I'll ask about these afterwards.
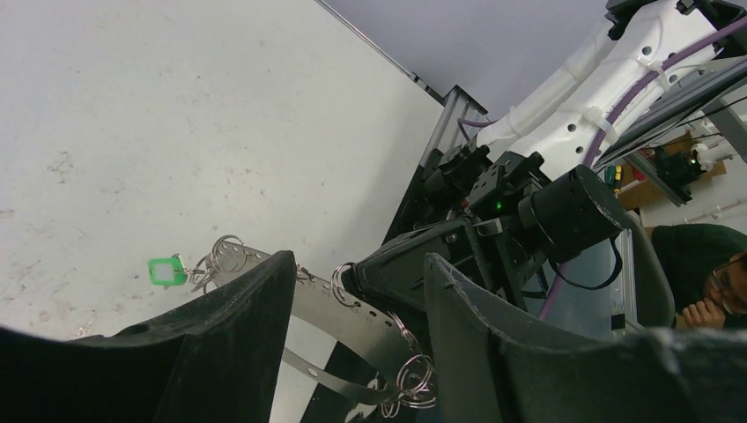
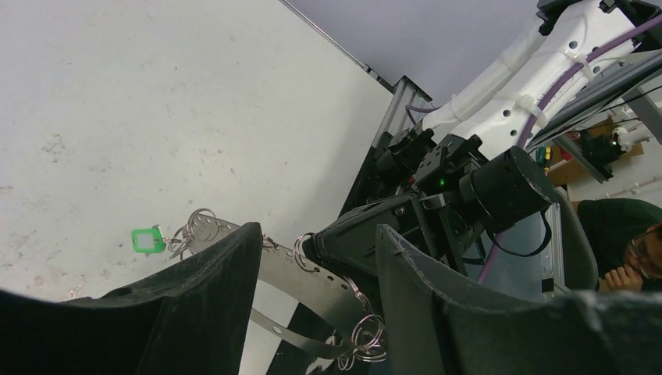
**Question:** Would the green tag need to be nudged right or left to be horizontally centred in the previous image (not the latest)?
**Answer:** right

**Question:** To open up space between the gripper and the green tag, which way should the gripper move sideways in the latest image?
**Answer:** right

